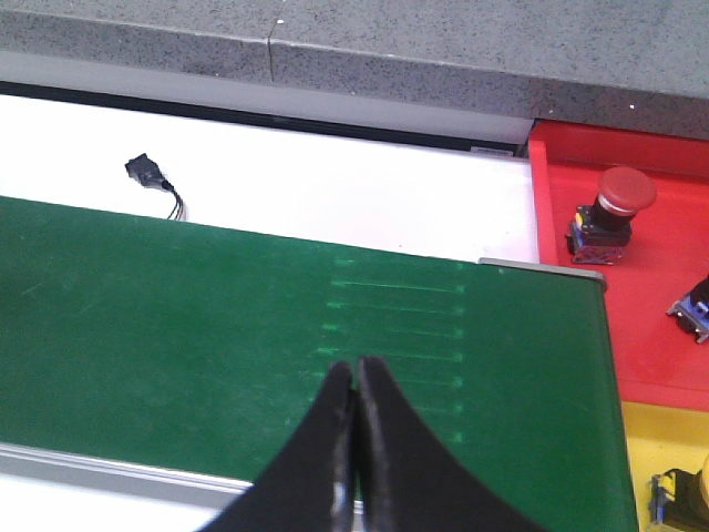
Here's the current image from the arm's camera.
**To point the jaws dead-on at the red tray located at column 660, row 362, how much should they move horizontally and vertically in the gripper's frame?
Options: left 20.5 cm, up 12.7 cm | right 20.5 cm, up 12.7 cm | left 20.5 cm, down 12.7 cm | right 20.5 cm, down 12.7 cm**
right 20.5 cm, down 12.7 cm

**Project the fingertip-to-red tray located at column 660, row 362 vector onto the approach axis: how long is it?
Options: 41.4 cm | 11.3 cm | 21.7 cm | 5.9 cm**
21.7 cm

